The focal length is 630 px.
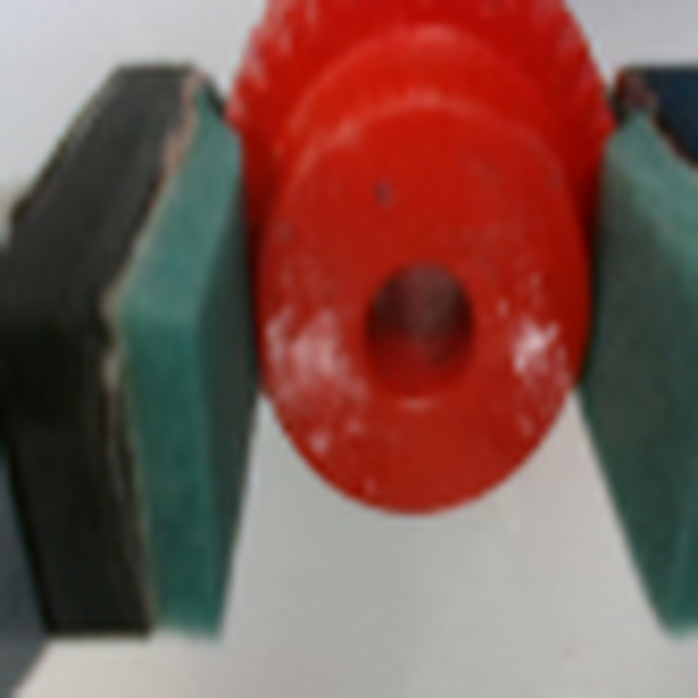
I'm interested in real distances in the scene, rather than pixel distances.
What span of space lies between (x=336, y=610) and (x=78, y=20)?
0.350 meters

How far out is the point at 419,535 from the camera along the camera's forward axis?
1.129 ft

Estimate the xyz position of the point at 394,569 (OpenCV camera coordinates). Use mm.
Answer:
(24, 125, 348)

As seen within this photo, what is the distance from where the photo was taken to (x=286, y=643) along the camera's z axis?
1.190ft

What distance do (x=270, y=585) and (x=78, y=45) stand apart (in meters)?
0.306

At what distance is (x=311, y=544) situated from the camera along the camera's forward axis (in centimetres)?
33.6

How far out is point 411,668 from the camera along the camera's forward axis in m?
0.374

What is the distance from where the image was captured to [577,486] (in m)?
0.340

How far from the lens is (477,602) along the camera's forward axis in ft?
1.183

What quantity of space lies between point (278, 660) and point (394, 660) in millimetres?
73

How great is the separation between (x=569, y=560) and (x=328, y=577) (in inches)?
5.68

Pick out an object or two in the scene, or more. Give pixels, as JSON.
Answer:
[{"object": "red gear", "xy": [411, 303]}]

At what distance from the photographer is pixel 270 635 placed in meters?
0.359

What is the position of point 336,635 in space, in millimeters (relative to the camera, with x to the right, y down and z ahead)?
(-10, 174, 363)

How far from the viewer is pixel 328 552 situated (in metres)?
0.339
